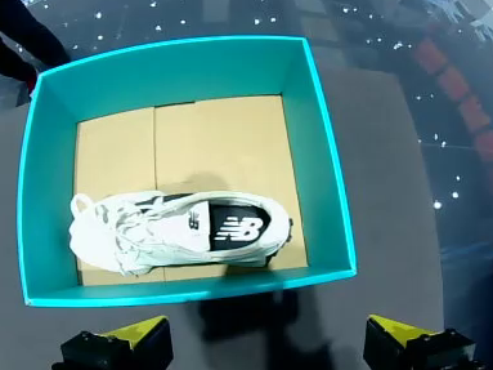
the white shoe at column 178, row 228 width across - 0.077 m
